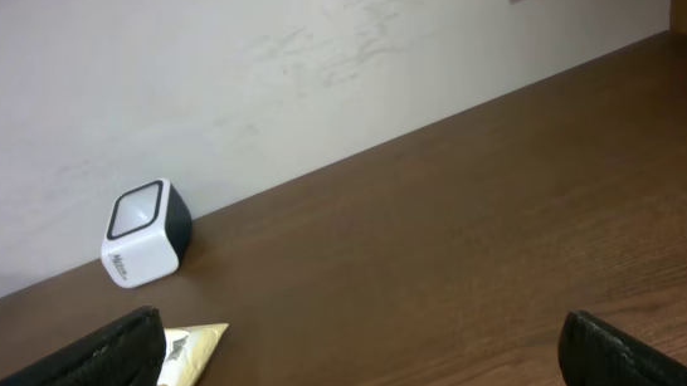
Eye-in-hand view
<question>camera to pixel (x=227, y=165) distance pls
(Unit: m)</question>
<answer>0.63</answer>
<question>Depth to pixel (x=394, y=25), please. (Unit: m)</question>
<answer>0.57</answer>
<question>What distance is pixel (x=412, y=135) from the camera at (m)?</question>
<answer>0.63</answer>
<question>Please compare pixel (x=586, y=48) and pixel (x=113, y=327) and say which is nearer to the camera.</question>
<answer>pixel (x=113, y=327)</answer>
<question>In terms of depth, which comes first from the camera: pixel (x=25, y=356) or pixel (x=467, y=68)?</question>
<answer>pixel (x=25, y=356)</answer>
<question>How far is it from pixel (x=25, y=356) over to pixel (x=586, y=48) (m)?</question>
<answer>0.87</answer>
